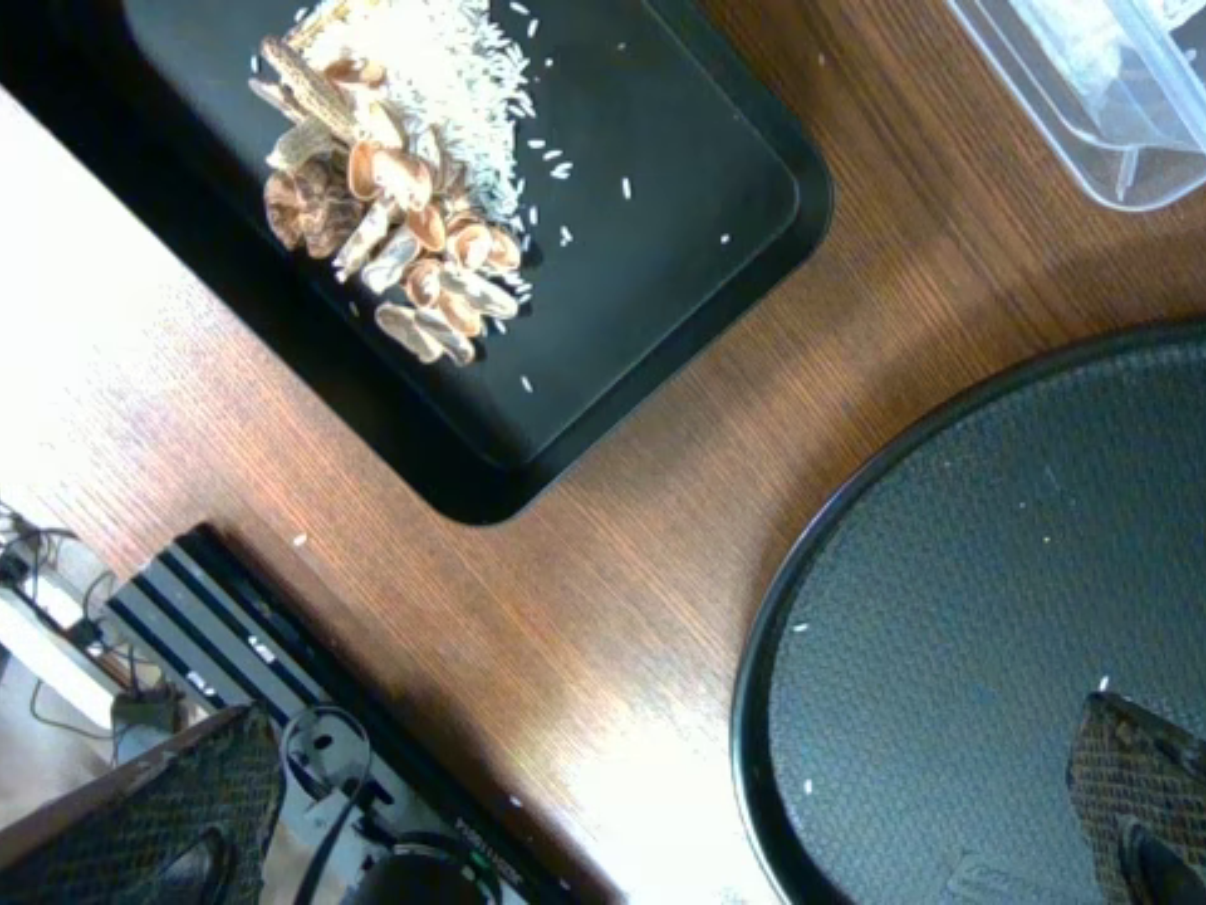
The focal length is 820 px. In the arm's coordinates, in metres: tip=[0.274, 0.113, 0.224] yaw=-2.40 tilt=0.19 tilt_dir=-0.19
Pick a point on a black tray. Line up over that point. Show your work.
Black tray: at (124, 71)
Spot straight below the gripper: (749, 361)
Gap right in the picture ≈ -0.241 m
Gap up in the picture ≈ 0.106 m
Picture right, in the arm's axes = (cos(yaw), sin(yaw)) = (cos(-2.40), sin(-2.40)) = (-0.737, -0.675)
Picture up, in the arm's axes = (-sin(yaw), cos(yaw)) = (0.675, -0.737)
Move = gap right * picture right + gap up * picture up = -0.241 * (-0.737, -0.675) + 0.106 * (0.675, -0.737) = (0.249, 0.085) m
New position = tip + move = (0.274, 0.113) + (0.249, 0.085) = (0.523, 0.198) m
Length of the move = sqrt(0.249^2 + 0.085^2) = 0.263 m
Lined up before the move (within 0.02 m)? 0.263 >= 0.02, so no
